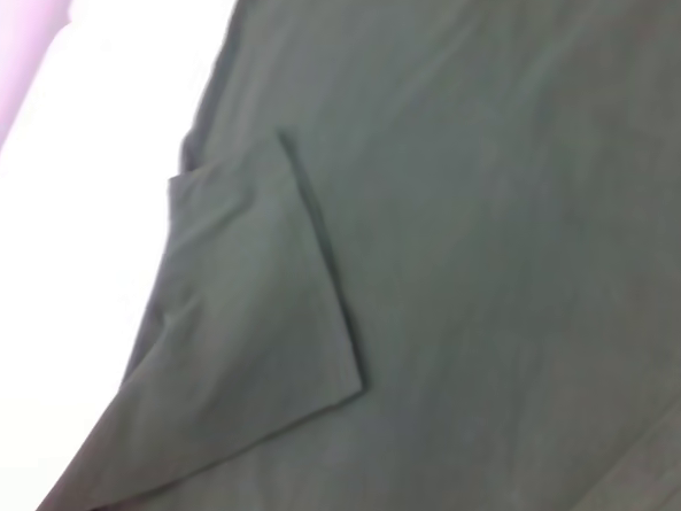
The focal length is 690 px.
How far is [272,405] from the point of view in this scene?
1.157 ft

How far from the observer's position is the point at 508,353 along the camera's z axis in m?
0.285

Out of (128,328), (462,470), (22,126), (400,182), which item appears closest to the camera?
(462,470)

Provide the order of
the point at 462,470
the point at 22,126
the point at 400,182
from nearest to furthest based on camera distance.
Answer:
the point at 462,470 < the point at 400,182 < the point at 22,126

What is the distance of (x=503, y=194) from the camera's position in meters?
0.313

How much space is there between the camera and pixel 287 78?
1.462 ft

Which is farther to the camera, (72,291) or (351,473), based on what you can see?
(72,291)

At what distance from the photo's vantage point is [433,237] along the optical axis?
329 mm

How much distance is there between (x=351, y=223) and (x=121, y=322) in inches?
7.93

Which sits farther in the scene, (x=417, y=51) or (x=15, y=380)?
(x=15, y=380)

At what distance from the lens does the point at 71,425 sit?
0.469m

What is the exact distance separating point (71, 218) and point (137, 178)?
0.082 meters

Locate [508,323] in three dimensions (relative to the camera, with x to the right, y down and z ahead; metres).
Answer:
(0.070, 0.028, 0.290)

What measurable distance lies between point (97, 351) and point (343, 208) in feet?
0.728

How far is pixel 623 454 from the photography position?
24.5 centimetres

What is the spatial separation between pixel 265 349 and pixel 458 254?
11.9 centimetres

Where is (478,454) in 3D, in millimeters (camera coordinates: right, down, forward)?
(55, 79, 278)

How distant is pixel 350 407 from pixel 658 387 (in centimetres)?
13.4

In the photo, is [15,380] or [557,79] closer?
[557,79]

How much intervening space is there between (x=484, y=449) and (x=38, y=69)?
666 millimetres

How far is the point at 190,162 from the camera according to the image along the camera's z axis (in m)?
0.475

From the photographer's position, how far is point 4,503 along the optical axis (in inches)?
19.15

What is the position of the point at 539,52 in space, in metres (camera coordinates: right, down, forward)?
(0.093, -0.096, 0.330)
